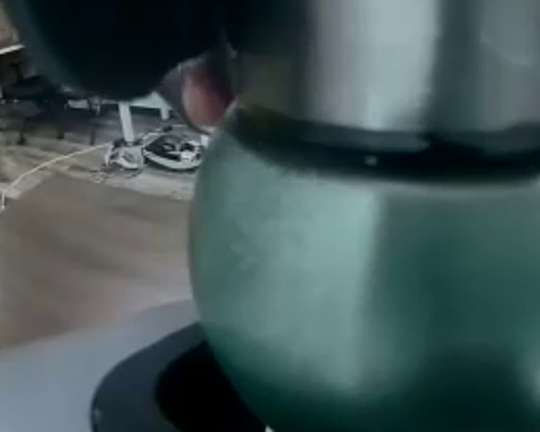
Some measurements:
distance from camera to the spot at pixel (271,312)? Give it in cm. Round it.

Roughly 10 centimetres.

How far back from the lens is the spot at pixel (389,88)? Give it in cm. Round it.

Roughly 7 centimetres.

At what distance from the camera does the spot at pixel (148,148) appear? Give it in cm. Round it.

Roughly 245 centimetres.

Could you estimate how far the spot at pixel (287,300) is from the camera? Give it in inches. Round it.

Roughly 4 inches.

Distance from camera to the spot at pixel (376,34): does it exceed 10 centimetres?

No.

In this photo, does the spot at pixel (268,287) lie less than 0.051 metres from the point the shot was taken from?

No.

